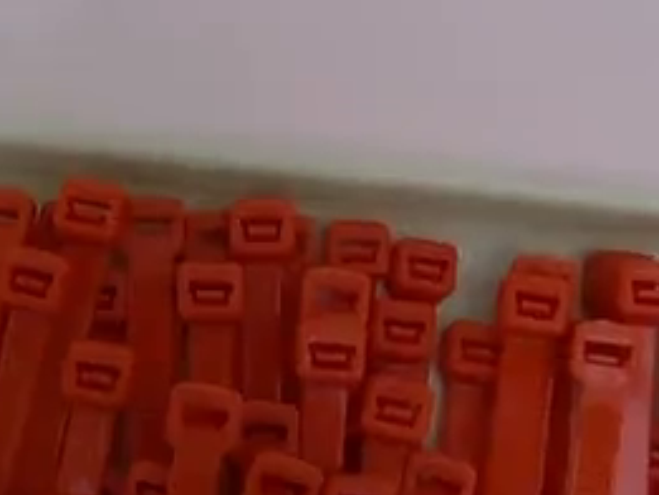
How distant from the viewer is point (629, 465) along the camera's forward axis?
135 millimetres

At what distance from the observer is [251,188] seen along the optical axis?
0.141m

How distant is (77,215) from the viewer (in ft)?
0.441

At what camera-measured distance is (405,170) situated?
0.472ft

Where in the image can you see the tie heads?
(241,476)

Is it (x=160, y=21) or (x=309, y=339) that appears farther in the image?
(x=160, y=21)

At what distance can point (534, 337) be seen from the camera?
0.137 m

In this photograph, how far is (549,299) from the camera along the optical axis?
0.451 ft

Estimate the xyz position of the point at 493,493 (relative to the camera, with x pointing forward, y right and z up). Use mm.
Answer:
(132, 22, -33)

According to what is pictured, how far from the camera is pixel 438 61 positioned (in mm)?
159

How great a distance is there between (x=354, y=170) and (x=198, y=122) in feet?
0.089

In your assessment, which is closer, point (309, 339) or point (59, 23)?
point (309, 339)

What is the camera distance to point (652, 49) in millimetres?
163

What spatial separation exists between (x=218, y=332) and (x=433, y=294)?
31 millimetres

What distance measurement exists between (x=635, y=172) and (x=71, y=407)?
0.092m

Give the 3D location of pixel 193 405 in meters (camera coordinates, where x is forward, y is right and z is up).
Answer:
(0.128, -0.018, -0.021)

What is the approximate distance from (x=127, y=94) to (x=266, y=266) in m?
0.038
